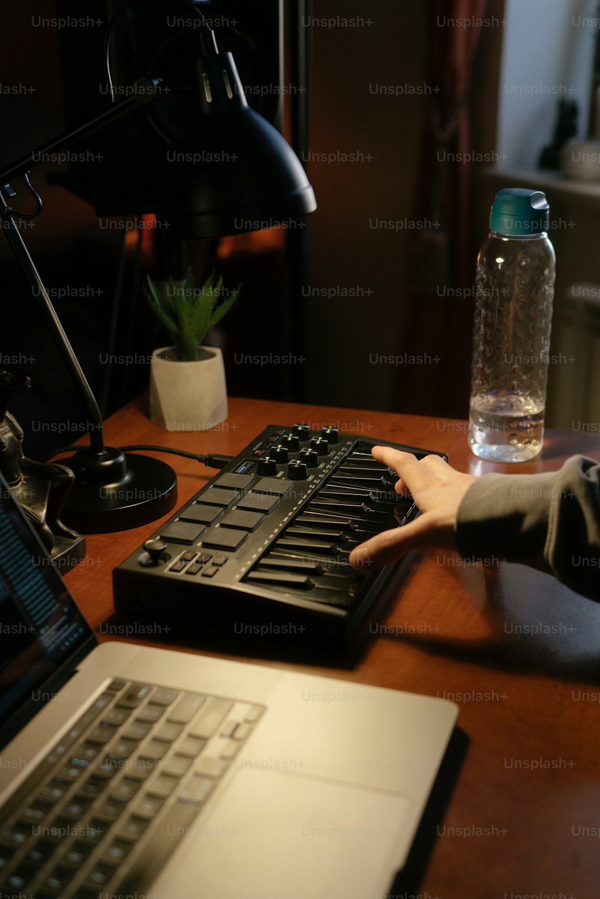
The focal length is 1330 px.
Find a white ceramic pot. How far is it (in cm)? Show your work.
Pixel: (188, 390)
Edges: (174, 347), (199, 430)
Span in pixels = √((199 − 174)² + (430 − 347)²) = 87 px
True span ≈ 8.5 cm
Depth = focal length × true span / span in pixels = 1330 × 8.5 / 87 = 129.9 cm
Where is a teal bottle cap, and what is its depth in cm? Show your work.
Pixel: (519, 212)
Edges: (490, 215), (549, 210)
Span in pixels = √((549 − 490)² + (215 − 210)²) = 59 px
True span ≈ 5.2 cm
Depth = focal length × true span / span in pixels = 1330 × 5.2 / 59 = 117.2 cm
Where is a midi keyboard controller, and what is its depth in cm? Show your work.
Pixel: (273, 542)
Edges: (119, 609), (443, 456)
Span in pixels = √((443 − 119)² + (609 − 456)²) = 358 px
True span ≈ 26.8 cm
Depth = focal length × true span / span in pixels = 1330 × 26.8 / 358 = 99.6 cm
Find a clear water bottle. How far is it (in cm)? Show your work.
Pixel: (512, 328)
Edges: (504, 460), (520, 188)
Span in pixels = √((520 − 504)² + (460 − 188)²) = 272 px
True span ≈ 27.7 cm
Depth = focal length × true span / span in pixels = 1330 × 27.7 / 272 = 135.4 cm
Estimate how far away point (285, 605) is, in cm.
93.4
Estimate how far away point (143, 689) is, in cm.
88.0
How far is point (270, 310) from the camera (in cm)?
173.6
